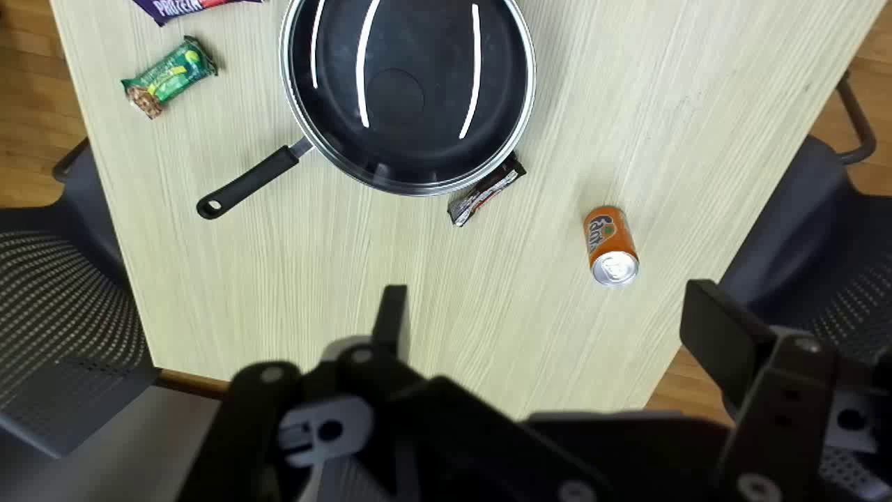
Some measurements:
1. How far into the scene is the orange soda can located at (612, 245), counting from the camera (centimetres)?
60.3 cm
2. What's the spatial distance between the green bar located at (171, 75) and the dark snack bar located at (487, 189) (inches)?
16.2 in
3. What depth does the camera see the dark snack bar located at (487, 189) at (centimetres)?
65.5 cm
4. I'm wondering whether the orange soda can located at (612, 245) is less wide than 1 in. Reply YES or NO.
NO
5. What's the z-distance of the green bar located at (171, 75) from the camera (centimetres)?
62.0 cm
